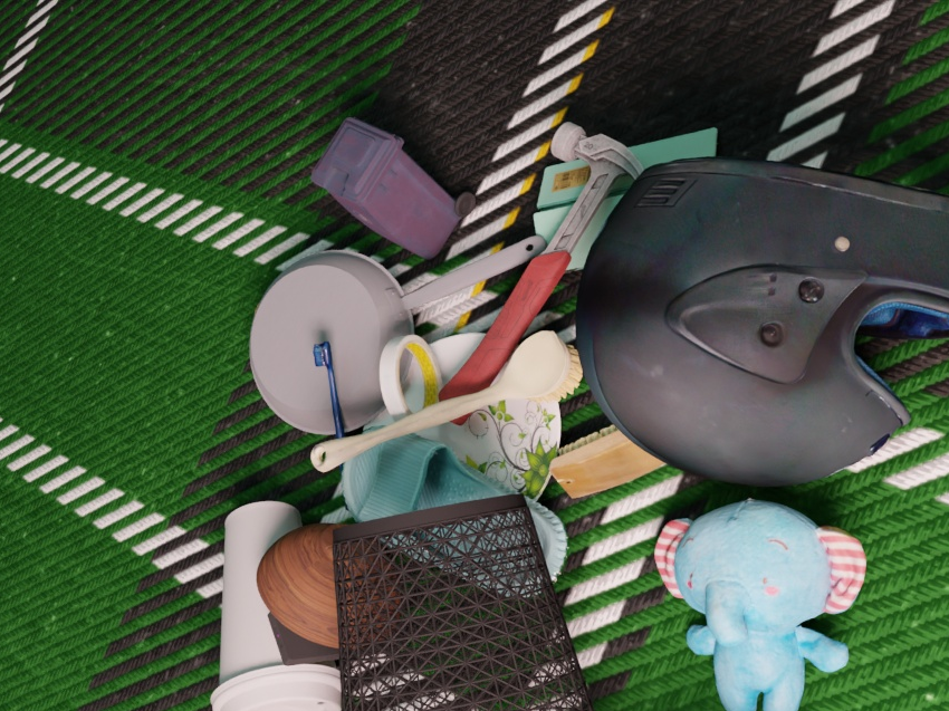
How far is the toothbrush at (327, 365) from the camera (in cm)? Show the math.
Edge pixels: (320, 341), (337, 438)
Actual size parallel to the image plane: about 10.2 cm
Size in the image = sqrt((337 - 320)^2 + (438 - 341)^2) = 98 px
Focal length: about 1020 px
Depth = focal length * actual size / size in the image = 1020 * 10.2 / 98 = 106.2 cm
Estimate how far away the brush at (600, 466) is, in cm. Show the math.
Edge pixels: (550, 472), (663, 462)
Actual size parallel to the image plane: about 10.5 cm
Size in the image = sqrt((663 - 550)^2 + (472 - 462)^2) = 113 px
Depth = focal length * actual size / size in the image = 1020 * 10.5 / 113 = 94.8 cm
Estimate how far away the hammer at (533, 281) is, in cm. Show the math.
Edge pixels: (619, 142), (439, 398)
Actual size parallel to the image plane: about 30.7 cm
Size in the image = sqrt((619 - 439)^2 + (398 - 142)^2) = 313 px
Depth = focal length * actual size / size in the image = 1020 * 30.7 / 313 = 100.0 cm
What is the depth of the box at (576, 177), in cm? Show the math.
Edge pixels: (571, 252), (717, 129)
Actual size parallel to the image plane: about 19.1 cm
Size in the image = sqrt((717 - 571)^2 + (252 - 129)^2) = 191 px
Depth = focal length * actual size / size in the image = 1020 * 19.1 / 191 = 102.0 cm
